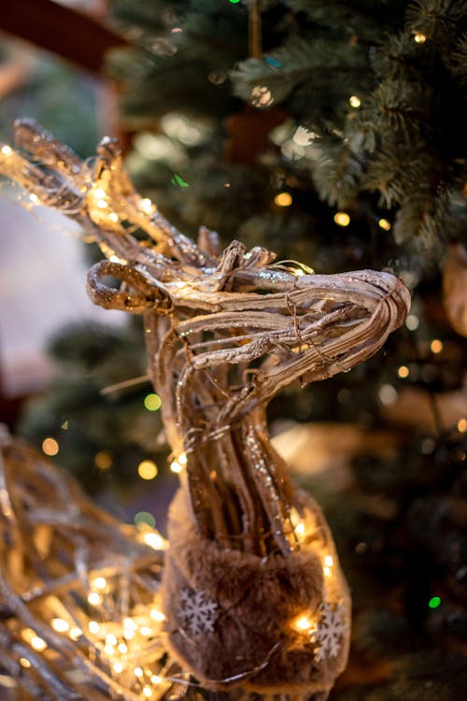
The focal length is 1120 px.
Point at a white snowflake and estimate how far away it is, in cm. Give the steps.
Position in the image: (330, 631)
Endpoints: (321, 661), (336, 605)
Size in pixels = sqrt((336 - 321)**2 + (661 - 605)**2) = 58 px
Actual size ~ 3.4 cm
Distance = focal length * actual size / size in pixels = 1120 * 3.4 / 58 = 65.7 cm
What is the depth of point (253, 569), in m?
0.648
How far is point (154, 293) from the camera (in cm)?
62.7
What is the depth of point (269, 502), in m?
0.653
